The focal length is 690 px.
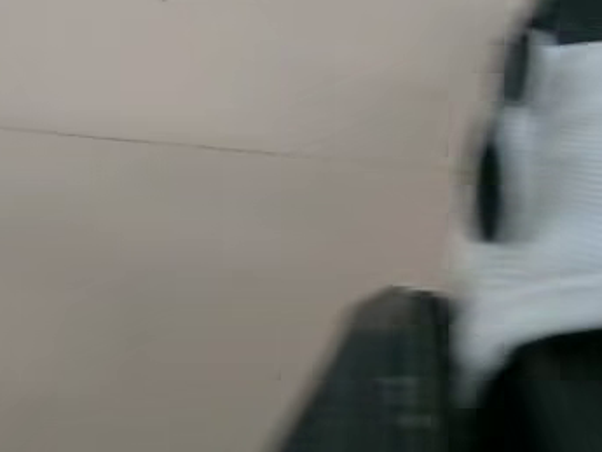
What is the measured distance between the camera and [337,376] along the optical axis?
0.066 m

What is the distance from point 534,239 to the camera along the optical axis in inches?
2.93

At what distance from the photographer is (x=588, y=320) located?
0.065 metres

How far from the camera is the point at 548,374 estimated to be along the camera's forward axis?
61 mm

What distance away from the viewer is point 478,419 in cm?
6.4
